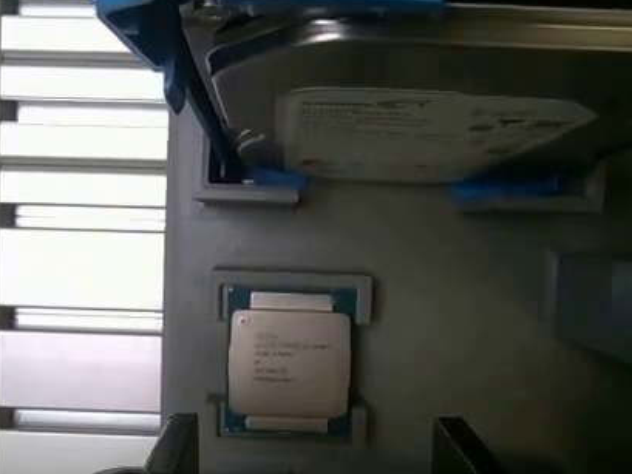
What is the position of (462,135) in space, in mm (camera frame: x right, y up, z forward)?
(32, 23, 139)

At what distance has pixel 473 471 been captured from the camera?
0.115m

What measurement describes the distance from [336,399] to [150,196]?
101mm

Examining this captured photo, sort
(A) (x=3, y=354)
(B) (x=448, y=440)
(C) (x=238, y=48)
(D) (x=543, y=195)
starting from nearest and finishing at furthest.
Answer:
(C) (x=238, y=48) < (B) (x=448, y=440) < (D) (x=543, y=195) < (A) (x=3, y=354)

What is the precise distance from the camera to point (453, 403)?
9.00 inches

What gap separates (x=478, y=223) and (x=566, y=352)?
58 mm

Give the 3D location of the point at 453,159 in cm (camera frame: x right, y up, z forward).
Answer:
(3.8, 2.1, 17.3)

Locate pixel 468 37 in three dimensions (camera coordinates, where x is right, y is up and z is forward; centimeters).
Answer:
(1.9, 2.5, 8.1)

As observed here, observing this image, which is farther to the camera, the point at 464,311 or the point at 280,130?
the point at 464,311

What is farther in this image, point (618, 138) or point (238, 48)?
point (618, 138)

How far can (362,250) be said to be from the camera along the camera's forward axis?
0.741 ft

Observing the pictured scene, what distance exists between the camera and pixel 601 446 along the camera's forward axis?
0.755 ft

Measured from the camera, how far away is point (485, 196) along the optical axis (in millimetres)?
214

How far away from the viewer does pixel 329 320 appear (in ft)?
0.698

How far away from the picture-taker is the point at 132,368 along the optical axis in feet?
0.747

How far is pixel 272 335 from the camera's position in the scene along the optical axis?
8.30 inches

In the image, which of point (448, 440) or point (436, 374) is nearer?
point (448, 440)

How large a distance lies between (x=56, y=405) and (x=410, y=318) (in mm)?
140

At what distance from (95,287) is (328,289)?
9.0cm

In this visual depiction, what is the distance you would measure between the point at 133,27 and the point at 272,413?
0.527 feet

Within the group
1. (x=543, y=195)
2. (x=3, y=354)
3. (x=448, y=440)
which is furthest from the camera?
(x=3, y=354)

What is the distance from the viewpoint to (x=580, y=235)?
231mm

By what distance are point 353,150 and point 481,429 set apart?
127mm
